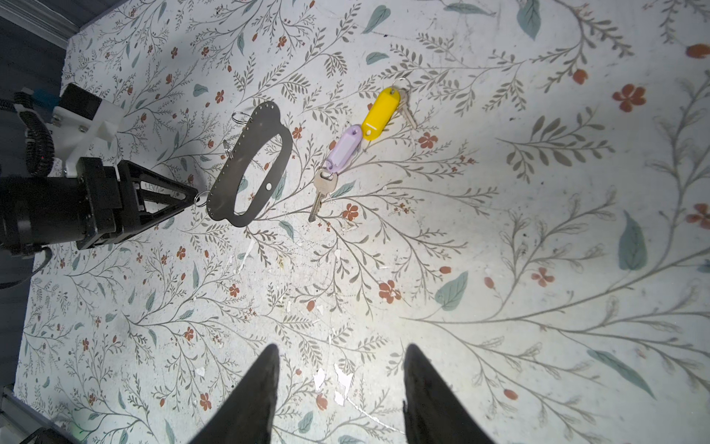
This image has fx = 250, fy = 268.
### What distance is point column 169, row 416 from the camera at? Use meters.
0.306 m

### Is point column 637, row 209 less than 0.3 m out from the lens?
yep

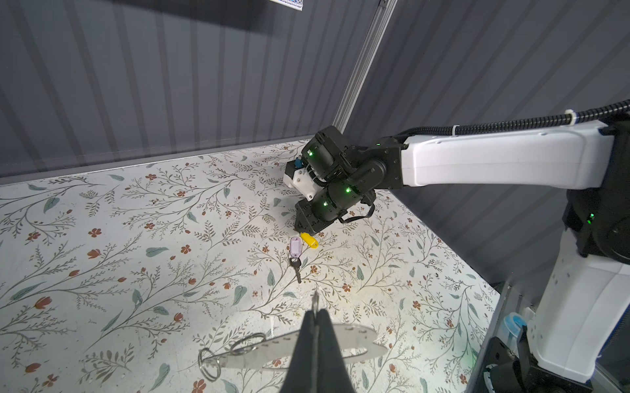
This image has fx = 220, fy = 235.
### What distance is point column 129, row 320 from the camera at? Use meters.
0.310 m

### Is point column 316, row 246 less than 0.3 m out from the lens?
nope

